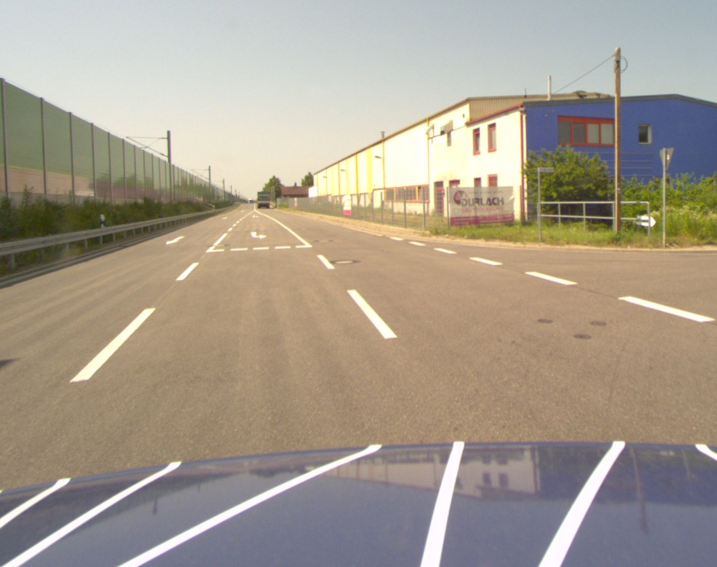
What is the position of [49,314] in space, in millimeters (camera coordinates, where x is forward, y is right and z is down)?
(9085, -4795, 384)

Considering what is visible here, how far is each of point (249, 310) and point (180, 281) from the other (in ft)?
13.1

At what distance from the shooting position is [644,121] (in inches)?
942

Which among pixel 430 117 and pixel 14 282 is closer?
pixel 14 282

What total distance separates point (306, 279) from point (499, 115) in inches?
772

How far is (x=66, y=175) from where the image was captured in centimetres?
2832

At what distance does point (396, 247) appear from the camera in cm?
1745

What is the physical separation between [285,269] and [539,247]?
27.7 ft

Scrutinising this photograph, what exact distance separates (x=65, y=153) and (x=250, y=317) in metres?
25.8

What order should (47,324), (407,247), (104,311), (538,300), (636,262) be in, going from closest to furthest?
1. (538,300)
2. (47,324)
3. (104,311)
4. (636,262)
5. (407,247)

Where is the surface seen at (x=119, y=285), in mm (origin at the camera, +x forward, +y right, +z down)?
(11641, -4912, -80)

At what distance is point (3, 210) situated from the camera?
21.4m

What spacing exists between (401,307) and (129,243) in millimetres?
20495

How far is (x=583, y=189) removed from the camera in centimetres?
2074

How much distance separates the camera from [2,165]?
21.8 m

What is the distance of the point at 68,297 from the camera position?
34.7 ft

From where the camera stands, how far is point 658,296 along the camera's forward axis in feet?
24.6

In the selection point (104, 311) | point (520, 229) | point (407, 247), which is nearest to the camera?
point (104, 311)

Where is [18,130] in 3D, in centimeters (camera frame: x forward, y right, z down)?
(2303, -1406, -676)

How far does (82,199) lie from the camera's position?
101 ft

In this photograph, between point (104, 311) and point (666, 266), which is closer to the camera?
point (104, 311)

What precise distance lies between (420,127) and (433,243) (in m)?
24.3
